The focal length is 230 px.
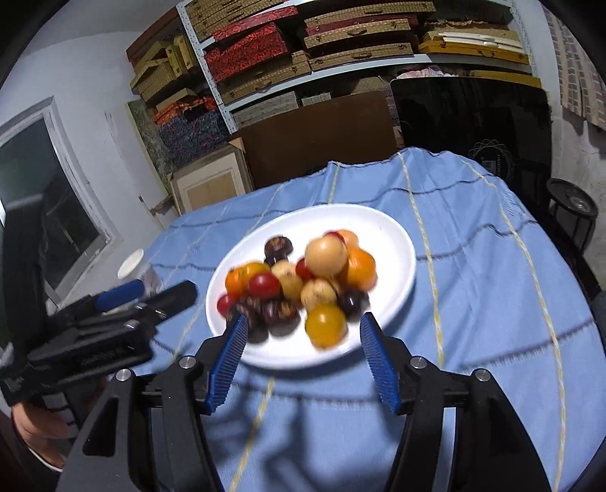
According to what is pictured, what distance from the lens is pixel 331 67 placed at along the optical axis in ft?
2.887

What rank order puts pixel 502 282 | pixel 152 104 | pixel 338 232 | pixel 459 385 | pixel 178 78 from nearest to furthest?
pixel 459 385, pixel 502 282, pixel 338 232, pixel 178 78, pixel 152 104

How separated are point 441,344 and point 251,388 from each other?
0.611 feet

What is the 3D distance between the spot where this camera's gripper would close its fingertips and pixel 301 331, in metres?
0.114

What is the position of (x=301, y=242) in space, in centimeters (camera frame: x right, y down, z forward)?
(-0.5, -2.4, 35.4)

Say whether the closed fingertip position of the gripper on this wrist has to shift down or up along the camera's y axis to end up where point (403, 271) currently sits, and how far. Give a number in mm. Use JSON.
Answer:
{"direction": "up", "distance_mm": 22}

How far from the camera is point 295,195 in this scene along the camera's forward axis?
1.674 feet

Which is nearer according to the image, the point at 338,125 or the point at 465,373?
the point at 465,373

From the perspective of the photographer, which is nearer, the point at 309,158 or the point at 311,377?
the point at 311,377

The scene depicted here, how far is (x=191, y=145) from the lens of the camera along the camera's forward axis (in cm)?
136.0

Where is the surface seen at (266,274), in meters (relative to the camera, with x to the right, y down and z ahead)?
(-0.037, 0.016, 0.227)

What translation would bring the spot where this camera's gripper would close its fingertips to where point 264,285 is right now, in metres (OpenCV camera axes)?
(-0.040, -0.010, 0.092)

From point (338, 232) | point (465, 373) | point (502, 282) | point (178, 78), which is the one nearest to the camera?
point (465, 373)

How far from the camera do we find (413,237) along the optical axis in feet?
0.970

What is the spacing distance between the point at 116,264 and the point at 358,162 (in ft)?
5.146

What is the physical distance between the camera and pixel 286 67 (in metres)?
0.903

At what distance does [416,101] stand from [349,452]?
1212 millimetres

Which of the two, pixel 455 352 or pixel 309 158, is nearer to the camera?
pixel 455 352

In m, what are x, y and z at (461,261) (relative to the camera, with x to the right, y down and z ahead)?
(0.176, 0.004, 0.219)

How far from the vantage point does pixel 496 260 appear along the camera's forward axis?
0.666 feet

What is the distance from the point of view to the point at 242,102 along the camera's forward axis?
3.547ft

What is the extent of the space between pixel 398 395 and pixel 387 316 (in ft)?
0.418

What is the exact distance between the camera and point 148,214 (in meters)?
1.329

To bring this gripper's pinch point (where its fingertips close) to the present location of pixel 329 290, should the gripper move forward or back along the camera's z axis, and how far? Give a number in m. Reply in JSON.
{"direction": "forward", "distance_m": 0.093}

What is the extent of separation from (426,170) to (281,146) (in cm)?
97.6

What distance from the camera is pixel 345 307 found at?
215 mm

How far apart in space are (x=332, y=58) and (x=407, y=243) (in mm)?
1148
